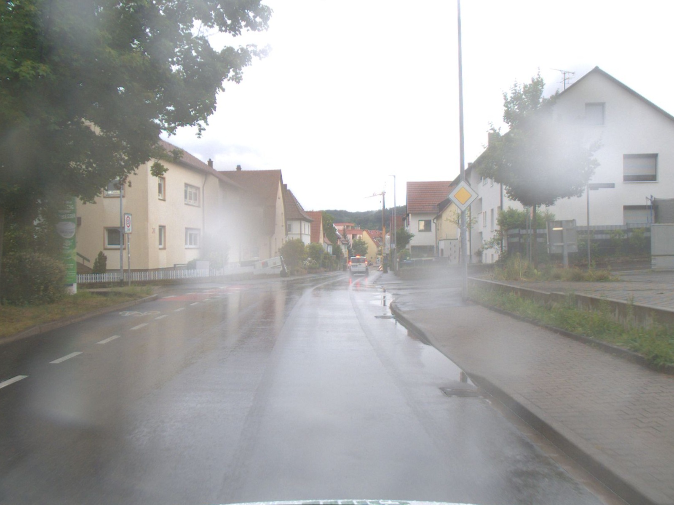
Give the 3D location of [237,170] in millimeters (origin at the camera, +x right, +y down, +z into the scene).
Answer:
(-10961, -8642, 74809)

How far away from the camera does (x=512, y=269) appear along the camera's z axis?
21.3 m

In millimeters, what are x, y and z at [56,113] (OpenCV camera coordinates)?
(-5050, -2390, 12105)

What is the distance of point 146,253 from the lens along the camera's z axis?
38.0 m

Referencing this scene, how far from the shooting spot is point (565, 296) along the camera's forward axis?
12721 mm

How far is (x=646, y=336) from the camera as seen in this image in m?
8.31

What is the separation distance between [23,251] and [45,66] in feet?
25.0

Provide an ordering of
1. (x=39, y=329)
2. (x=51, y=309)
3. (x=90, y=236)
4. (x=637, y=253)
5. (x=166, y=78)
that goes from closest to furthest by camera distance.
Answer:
1. (x=39, y=329)
2. (x=166, y=78)
3. (x=51, y=309)
4. (x=637, y=253)
5. (x=90, y=236)

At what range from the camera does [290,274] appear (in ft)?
215

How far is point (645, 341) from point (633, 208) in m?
32.1

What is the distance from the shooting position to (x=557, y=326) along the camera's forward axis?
1140cm

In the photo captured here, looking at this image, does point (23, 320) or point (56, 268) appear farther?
point (56, 268)

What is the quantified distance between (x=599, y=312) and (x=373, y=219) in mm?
8113

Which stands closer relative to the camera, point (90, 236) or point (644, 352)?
point (644, 352)

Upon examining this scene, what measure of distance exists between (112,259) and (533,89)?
85.8 ft

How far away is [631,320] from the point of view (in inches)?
385

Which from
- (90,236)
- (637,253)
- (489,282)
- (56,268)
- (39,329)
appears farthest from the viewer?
(90,236)

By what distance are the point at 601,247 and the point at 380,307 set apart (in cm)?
1853

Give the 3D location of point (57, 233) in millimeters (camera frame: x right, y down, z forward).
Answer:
(-8187, -528, 19720)

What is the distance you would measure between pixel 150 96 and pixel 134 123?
190cm

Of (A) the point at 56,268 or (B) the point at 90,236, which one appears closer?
(A) the point at 56,268

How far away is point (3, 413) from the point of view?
13365 mm

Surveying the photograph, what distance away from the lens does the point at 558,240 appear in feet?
74.6
